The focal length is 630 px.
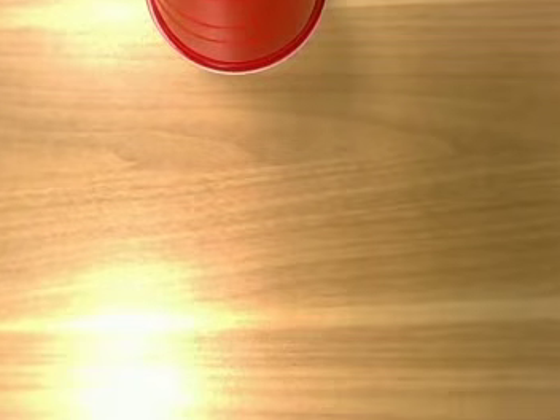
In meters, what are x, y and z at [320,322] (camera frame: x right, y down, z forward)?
(0.021, 0.059, 0.327)

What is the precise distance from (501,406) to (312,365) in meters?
0.103

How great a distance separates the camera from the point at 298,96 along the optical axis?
1.086 feet

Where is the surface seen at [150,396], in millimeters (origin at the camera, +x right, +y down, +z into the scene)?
(-69, 100, 324)

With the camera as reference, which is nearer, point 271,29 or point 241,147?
point 271,29

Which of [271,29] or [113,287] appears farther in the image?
[113,287]

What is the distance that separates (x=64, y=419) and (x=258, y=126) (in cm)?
18.8

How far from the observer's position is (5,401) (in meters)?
0.322

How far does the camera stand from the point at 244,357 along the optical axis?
1.068ft

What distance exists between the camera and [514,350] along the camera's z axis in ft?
1.077

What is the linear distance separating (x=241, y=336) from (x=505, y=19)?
0.703 ft

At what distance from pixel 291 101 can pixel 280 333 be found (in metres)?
0.122

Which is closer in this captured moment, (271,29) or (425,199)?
(271,29)

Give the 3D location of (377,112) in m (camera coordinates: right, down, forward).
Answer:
(0.050, -0.050, 0.331)

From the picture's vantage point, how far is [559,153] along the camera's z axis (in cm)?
33.3

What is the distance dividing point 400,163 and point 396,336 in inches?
3.58

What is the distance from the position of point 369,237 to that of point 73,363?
17.1cm

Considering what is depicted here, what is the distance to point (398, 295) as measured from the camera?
328 millimetres

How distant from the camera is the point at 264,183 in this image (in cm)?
32.9

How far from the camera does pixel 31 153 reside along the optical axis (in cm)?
32.7

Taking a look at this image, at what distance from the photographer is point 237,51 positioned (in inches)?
12.21
